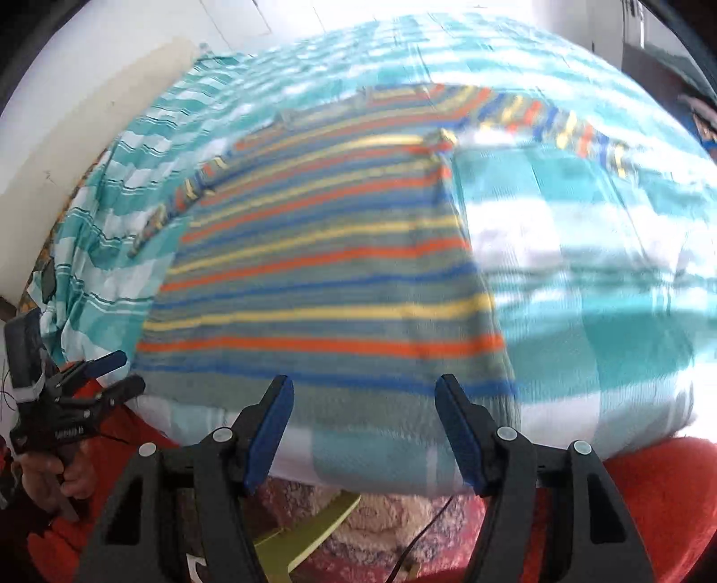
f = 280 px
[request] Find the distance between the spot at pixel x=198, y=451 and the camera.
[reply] 6.2 centimeters
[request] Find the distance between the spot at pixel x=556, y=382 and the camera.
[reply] 12.7 centimeters
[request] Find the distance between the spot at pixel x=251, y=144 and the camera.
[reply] 43.0 centimeters
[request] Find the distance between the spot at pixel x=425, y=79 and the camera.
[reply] 35.7 centimeters
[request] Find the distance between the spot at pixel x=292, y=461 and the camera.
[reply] 17.1 centimeters
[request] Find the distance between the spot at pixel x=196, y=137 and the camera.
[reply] 57.2 centimeters
